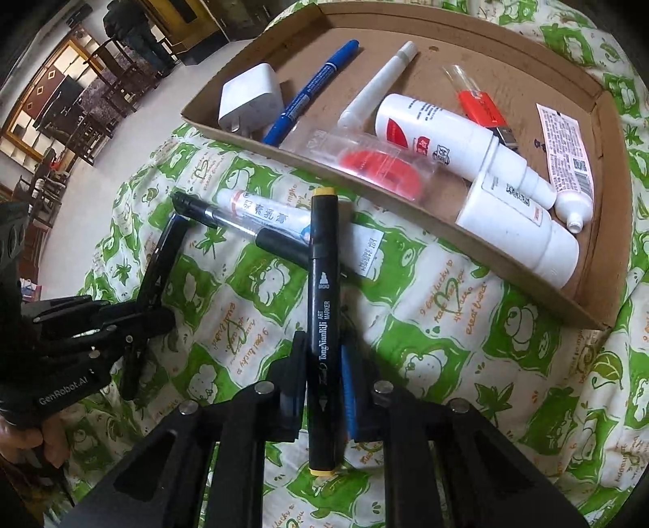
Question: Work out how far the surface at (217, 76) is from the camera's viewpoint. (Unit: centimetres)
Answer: Looks like 15.1 centimetres.

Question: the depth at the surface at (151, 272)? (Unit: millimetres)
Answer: Depth: 141 millimetres.

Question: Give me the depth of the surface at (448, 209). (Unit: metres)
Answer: Its depth is about 0.109 metres.

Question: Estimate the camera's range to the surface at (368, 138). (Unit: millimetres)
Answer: Close to 119 millimetres.

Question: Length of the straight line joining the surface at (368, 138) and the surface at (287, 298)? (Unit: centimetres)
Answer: Somewhere around 9.6 centimetres.

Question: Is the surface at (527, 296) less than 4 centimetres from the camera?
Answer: No.

